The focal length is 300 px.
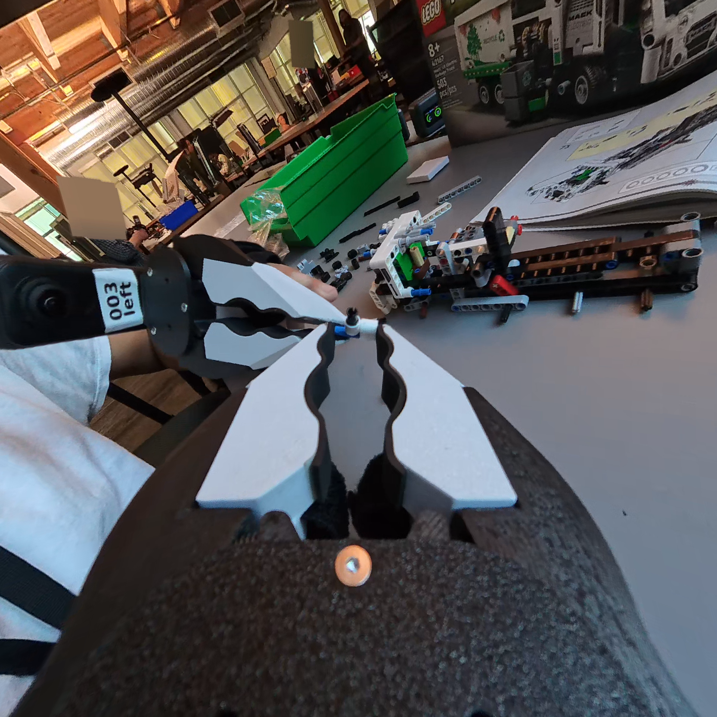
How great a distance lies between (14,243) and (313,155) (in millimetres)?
571

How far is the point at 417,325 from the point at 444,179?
0.983 ft

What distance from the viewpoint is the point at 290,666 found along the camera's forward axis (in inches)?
1.56

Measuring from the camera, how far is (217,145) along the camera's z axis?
3.783 metres

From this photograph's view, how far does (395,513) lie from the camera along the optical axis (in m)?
0.168

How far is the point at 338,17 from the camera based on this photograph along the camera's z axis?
4.970m

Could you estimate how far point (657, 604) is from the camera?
0.105 meters

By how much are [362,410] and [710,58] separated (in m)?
0.421

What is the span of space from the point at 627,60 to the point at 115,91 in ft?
15.625

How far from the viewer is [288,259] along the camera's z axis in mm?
549

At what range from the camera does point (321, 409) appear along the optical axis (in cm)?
25.2

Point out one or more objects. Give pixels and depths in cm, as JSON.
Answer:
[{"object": "partly built black lego chassis", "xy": [543, 267], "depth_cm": 20.5}, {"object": "grey table", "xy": [543, 427], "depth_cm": 16.0}, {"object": "open instruction booklet", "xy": [620, 170], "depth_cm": 23.8}, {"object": "green bin", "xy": [341, 186], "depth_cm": 51.0}, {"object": "lego box", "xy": [582, 58], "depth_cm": 31.4}]

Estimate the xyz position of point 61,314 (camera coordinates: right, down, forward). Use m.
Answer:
(-0.161, -0.024, 0.163)

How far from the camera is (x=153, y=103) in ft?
15.700

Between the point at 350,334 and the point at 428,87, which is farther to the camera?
the point at 428,87

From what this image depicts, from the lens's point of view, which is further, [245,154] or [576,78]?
[245,154]

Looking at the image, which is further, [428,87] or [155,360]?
[428,87]

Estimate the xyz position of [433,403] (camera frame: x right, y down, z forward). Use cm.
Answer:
(2.2, 1.3, 8.8)
